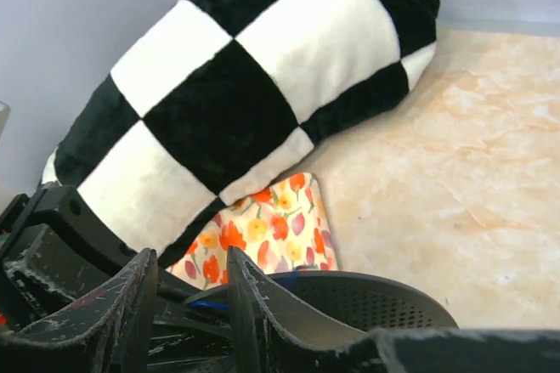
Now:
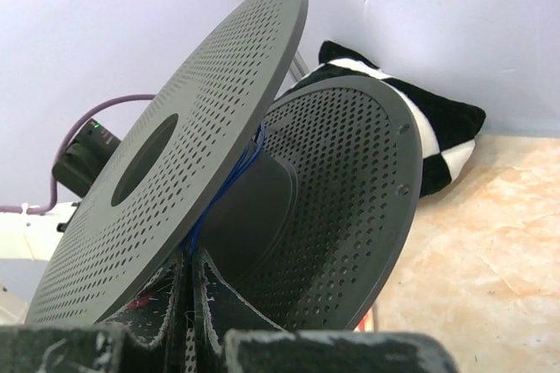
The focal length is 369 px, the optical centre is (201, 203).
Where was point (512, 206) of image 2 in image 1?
[472, 122]
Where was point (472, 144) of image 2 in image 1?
[433, 47]
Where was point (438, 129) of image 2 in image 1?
[401, 31]
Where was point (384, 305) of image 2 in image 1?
[346, 245]
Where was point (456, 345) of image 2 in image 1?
[426, 287]
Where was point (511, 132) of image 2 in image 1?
[464, 25]
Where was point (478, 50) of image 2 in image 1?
out of view
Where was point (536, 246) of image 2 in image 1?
[499, 170]
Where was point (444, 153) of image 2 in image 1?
[404, 60]
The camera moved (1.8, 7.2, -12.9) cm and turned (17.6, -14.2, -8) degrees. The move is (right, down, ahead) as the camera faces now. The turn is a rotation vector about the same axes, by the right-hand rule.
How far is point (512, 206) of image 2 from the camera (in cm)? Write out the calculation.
Match in image 1: (472, 122)
Lens distortion: small
With the camera's turn undone = (472, 122) rotated by (-17.6, 14.2, 8) degrees = (649, 287)
Shift in x = 649 − 512 = 137 px
Pixels from centre = 649 − 201 = 448 px
Depth = (focal length × move right − pixels from centre × move ahead) ÷ shift = (369 × 1.8 − 448 × (-12.9)) ÷ 137 = (664.2 − (-5779.2)) ÷ 137 = 6443.4 ÷ 137 = 47.0 cm
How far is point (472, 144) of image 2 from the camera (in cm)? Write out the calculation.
Match in image 1: (433, 47)
Lens distortion: small
With the camera's turn undone = (433, 47) rotated by (-17.6, 14.2, 8) degrees = (578, 194)
Shift in x = 578 − 472 = 106 px
Pixels from centre = 578 − 201 = 377 px
Depth = (focal length × move right − pixels from centre × move ahead) ÷ shift = (369 × 1.8 − 377 × (-12.9)) ÷ 106 = (664.2 − (-4863.3)) ÷ 106 = 5527.5 ÷ 106 = 52.1 cm
